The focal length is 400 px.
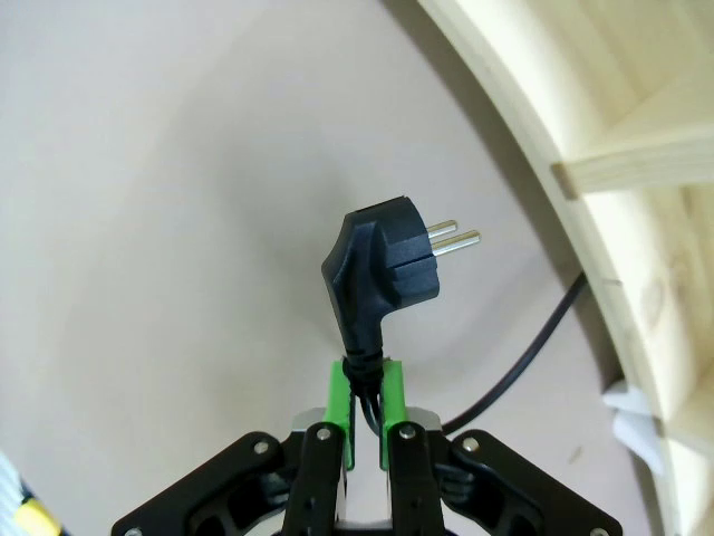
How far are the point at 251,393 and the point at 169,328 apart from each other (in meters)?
0.061

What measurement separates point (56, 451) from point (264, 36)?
0.303 metres

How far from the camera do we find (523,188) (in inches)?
9.40

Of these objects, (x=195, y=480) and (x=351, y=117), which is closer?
(x=195, y=480)

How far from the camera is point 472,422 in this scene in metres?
0.248

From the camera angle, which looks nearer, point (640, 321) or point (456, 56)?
point (640, 321)

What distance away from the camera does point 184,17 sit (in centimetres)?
19.7

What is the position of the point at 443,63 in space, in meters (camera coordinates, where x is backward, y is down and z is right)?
(-0.224, -0.134, 0.054)

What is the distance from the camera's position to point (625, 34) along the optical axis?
171 mm

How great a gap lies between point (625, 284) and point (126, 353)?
282mm

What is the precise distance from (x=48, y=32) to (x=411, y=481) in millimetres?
325

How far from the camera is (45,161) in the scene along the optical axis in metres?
0.190

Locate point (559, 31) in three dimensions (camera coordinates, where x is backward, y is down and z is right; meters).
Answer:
(-0.164, -0.127, 0.105)

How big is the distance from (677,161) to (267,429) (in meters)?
0.246

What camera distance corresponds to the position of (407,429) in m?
0.105

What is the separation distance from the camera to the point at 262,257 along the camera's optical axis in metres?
0.218

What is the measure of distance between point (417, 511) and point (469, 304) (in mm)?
178

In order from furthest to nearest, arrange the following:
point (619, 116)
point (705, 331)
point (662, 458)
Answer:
point (662, 458) → point (705, 331) → point (619, 116)

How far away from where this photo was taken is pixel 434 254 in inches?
5.11

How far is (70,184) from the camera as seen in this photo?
195 millimetres

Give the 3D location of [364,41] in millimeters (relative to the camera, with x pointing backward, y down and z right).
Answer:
(-216, -142, 4)

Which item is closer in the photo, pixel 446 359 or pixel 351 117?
pixel 351 117

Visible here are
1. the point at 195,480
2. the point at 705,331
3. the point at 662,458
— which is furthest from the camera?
the point at 662,458
